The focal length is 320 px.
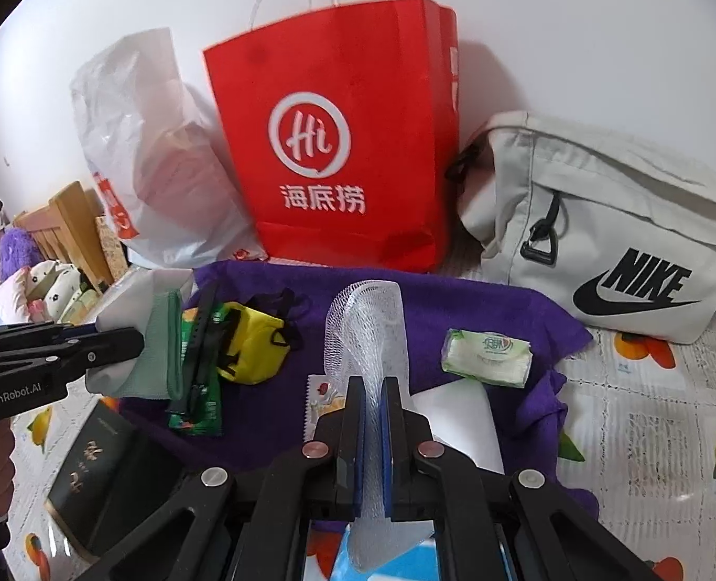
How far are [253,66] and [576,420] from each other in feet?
1.358

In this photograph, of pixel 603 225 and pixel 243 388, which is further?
pixel 243 388

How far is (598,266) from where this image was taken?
214 mm

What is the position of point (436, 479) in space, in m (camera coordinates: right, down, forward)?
(0.018, 0.043, 0.063)

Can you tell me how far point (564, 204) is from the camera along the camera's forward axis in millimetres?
218

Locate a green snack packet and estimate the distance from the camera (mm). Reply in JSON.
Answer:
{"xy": [198, 409], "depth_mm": 229}

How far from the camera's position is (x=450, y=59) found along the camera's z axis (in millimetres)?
228

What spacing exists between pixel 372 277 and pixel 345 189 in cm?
8.7

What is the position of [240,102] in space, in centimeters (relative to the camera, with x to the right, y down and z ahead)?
(-11.8, -18.8, 26.8)

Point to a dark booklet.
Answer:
(104,482)

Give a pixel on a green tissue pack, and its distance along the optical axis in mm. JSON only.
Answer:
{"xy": [487, 356], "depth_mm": 177}

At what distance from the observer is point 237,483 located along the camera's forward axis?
0.206 feet

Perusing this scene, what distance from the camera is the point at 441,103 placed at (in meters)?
0.234

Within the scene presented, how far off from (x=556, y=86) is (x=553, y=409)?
12.71 inches

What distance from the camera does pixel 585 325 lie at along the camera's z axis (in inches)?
10.03

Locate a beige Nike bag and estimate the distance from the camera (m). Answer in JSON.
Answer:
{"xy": [618, 231], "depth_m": 0.195}

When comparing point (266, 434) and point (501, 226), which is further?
point (501, 226)

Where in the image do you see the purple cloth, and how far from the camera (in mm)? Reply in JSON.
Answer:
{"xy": [471, 304], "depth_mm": 272}

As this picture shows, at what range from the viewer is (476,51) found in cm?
25.9

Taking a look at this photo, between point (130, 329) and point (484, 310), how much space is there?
271mm

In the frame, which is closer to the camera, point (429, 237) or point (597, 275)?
point (597, 275)

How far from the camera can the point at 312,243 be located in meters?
0.359

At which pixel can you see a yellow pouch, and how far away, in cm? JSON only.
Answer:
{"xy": [256, 341], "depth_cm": 25.6}
